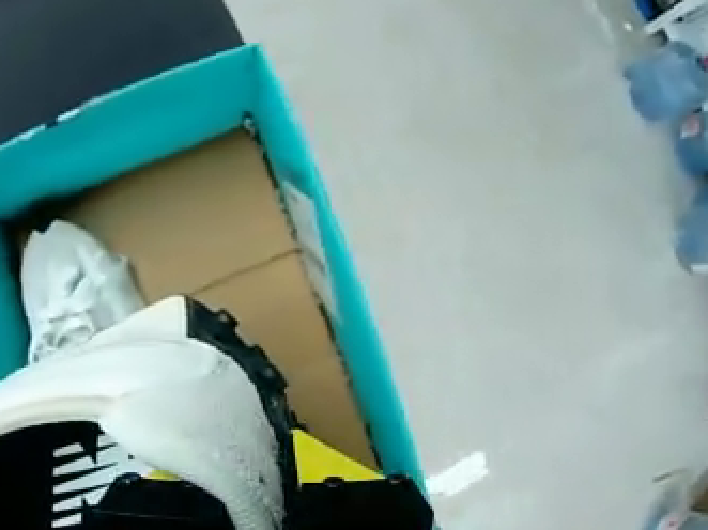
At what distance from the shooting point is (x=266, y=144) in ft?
1.29

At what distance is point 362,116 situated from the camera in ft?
4.35

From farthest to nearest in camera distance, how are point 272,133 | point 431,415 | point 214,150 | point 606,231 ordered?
point 606,231
point 431,415
point 214,150
point 272,133

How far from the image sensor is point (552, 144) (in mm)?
1520

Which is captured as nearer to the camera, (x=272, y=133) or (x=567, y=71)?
(x=272, y=133)

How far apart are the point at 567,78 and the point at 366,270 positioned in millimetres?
1188

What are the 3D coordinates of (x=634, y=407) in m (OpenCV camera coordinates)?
(1.201, 0.566, 1.565)

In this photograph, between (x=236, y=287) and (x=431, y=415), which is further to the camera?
(x=431, y=415)

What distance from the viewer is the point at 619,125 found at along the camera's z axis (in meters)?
1.65

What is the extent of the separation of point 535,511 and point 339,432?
4.603 ft

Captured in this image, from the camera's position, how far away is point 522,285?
1431 mm

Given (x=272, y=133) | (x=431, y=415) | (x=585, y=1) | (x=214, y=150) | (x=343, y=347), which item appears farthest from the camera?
(x=585, y=1)

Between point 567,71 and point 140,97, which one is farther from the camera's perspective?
point 567,71

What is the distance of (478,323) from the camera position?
1373 mm

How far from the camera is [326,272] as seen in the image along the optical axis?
0.35 m

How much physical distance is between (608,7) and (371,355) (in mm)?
2385

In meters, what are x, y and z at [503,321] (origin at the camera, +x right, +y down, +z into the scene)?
(0.487, 0.177, 1.400)

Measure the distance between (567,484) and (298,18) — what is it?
1.90m

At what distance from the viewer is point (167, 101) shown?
0.31 meters

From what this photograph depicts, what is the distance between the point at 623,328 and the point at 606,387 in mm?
239

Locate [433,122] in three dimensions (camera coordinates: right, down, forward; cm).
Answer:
(26.3, -44.9, 138.9)

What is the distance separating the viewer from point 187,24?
439mm

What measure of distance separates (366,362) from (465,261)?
1095 millimetres
